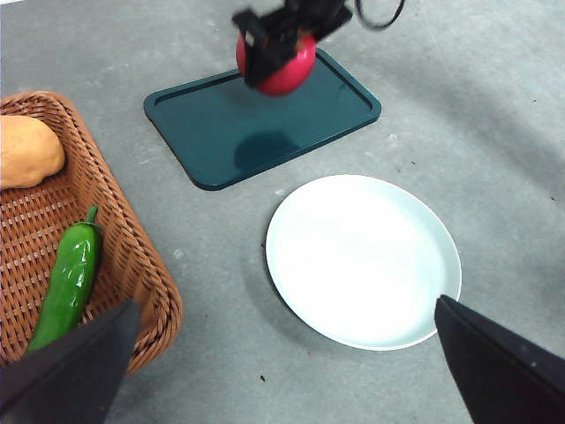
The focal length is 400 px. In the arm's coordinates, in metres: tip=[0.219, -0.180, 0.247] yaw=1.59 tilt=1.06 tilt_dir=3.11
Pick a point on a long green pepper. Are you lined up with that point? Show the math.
Long green pepper: at (66, 275)
Going straight down, the gripper lands: below the picture
Gap right in the picture ≈ -0.159 m
Gap up in the picture ≈ 0.107 m
Picture right, in the arm's axes = (cos(yaw), sin(yaw)) = (cos(1.59), sin(1.59)) = (-0.019, 1.000)
Picture up, in the arm's axes = (-sin(yaw), cos(yaw)) = (-1.000, -0.019)
Move = gap right * picture right + gap up * picture up = -0.159 * (-0.019, 1.000) + 0.107 * (-1.000, -0.019) = (-0.104, -0.161) m
Target = tip + move = (0.219, -0.180) + (-0.104, -0.161) = (0.115, -0.341) m
Distance to move = sqrt((-0.104)^2 + (-0.161)^2) = 0.192 m
Lined up (within 0.02 m)? 0.192 >= 0.02, so no
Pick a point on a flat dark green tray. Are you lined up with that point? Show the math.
Flat dark green tray: at (266, 132)
Going straight down, the gripper lands: below the picture
Gap right in the picture ≈ -0.012 m
Gap up in the picture ≈ 0.322 m
Picture right, in the arm's axes = (cos(yaw), sin(yaw)) = (cos(1.59), sin(1.59)) = (-0.019, 1.000)
Picture up, in the arm's axes = (-sin(yaw), cos(yaw)) = (-1.000, -0.019)
Move = gap right * picture right + gap up * picture up = -0.012 * (-0.019, 1.000) + 0.322 * (-1.000, -0.019) = (-0.322, -0.018) m
Target = tip + move = (0.219, -0.180) + (-0.322, -0.018) = (-0.103, -0.198) m
Distance to move = sqrt((-0.322)^2 + (-0.018)^2) = 0.323 m
Lined up (within 0.02 m)? 0.323 >= 0.02, so no
